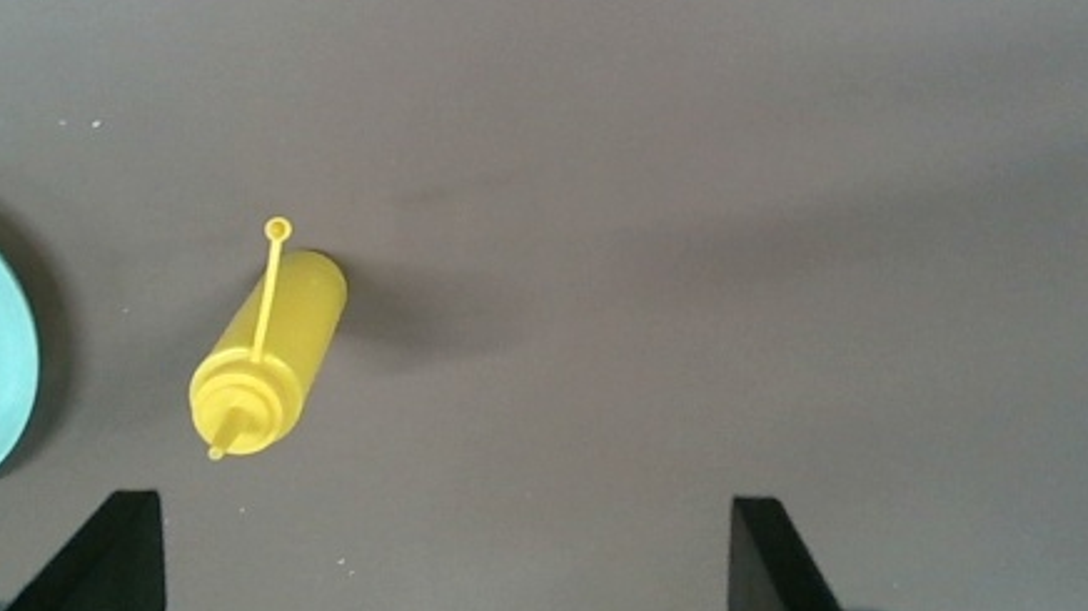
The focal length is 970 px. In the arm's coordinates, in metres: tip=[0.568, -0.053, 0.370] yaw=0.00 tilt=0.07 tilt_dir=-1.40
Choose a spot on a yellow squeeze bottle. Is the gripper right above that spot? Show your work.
Yellow squeeze bottle: at (255, 375)
Going straight down, the gripper lands at: (485, 150)
Error right in the picture ≈ -0.093 m
Error up in the picture ≈ -0.067 m
Picture right, in the arm's axes = (cos(yaw), sin(yaw)) = (cos(0.00), sin(0.00)) = (1.000, 0.000)
Picture up, in the arm's axes = (-sin(yaw), cos(yaw)) = (0.000, 1.000)
Move = error right × picture right + error up × picture up = -0.093 × (1.000, 0.000) + (-0.067) × (0.000, 1.000) = (-0.093, -0.067) m
Target = tip + move = (0.568, -0.053) + (-0.093, -0.067) = (0.475, -0.120) m
Distance to move = √((-0.093)² + (-0.067)²) = 0.115 m
Lined up (within 0.02 m)? 0.115 ≥ 0.02, so no
